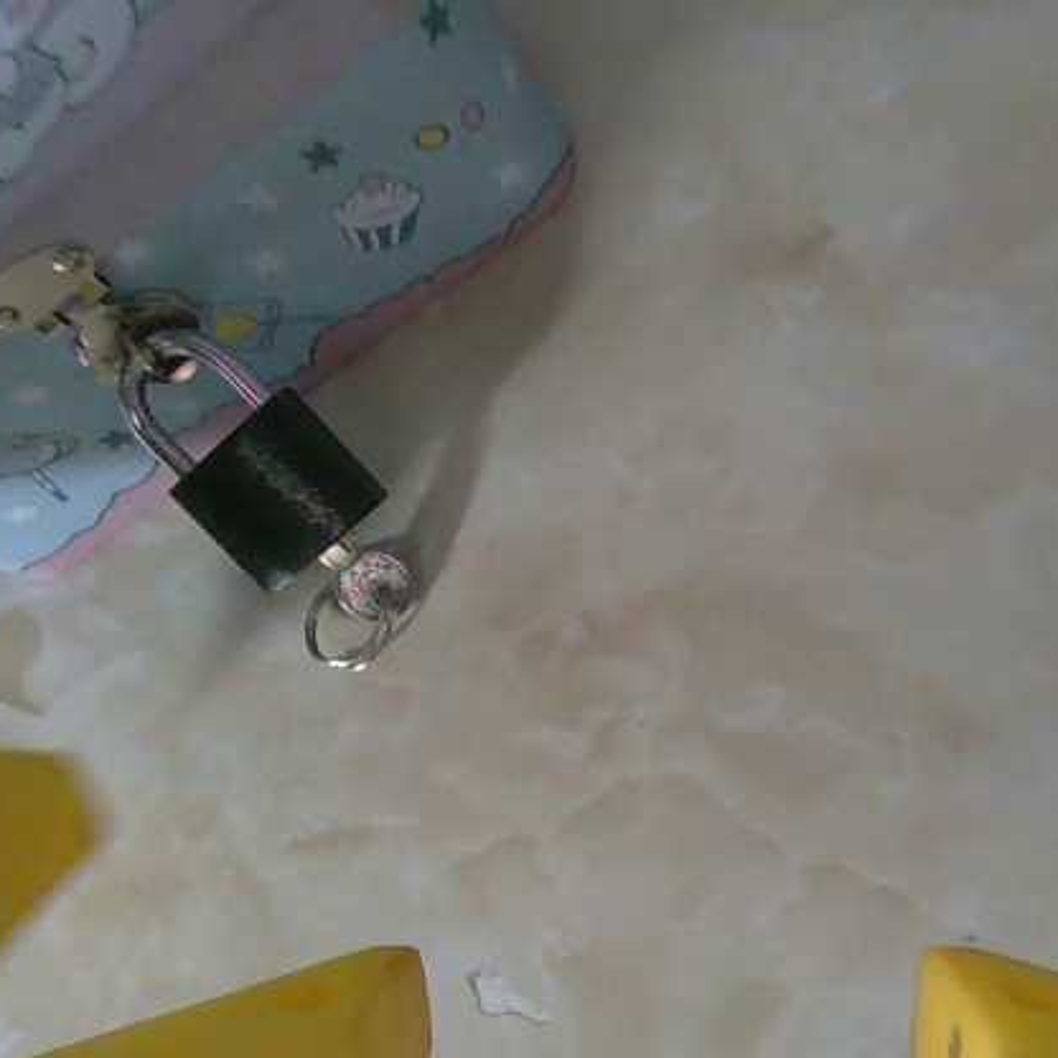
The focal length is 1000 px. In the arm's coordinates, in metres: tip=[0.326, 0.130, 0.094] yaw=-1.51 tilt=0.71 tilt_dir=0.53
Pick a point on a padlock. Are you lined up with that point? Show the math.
Padlock: at (283, 489)
Going straight down, the gripper lands at: (854, 892)
Gap right in the image ≈ -0.101 m
Gap up in the image ≈ 0.074 m
Image right, in the arm's axes = (cos(yaw), sin(yaw)) = (cos(-1.51), sin(-1.51)) = (0.061, -0.998)
Image up, in the arm's axes = (-sin(yaw), cos(yaw)) = (0.998, 0.061)
Move = gap right × image right + gap up × image up = -0.101 × (0.061, -0.998) + 0.074 × (0.998, 0.061) = (0.068, 0.105) m
New position = tip + move = (0.326, 0.130) + (0.068, 0.105) = (0.394, 0.235) m
Distance to move = √(0.068² + 0.105²) = 0.125 m
Lined up (within 0.02 m)? 0.125 ≥ 0.02, so no
